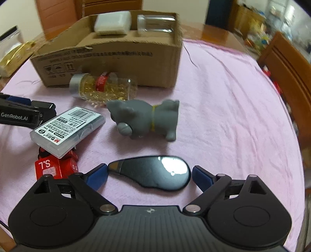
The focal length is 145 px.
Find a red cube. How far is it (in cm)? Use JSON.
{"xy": [52, 167], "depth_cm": 12.2}
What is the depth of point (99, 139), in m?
0.170
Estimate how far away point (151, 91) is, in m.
0.213
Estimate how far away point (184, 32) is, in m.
0.362
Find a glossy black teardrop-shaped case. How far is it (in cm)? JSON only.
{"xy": [151, 175], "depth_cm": 14.0}
